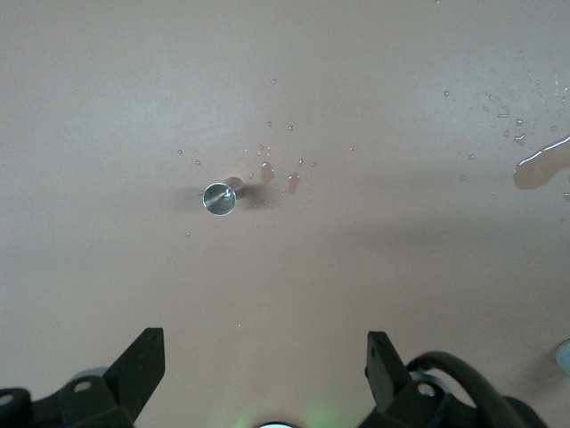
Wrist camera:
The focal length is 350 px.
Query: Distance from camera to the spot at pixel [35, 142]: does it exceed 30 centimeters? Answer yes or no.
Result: Yes
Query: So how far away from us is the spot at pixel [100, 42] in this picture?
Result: 56.4 centimeters
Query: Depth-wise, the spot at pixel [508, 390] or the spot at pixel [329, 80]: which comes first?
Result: The spot at pixel [329, 80]
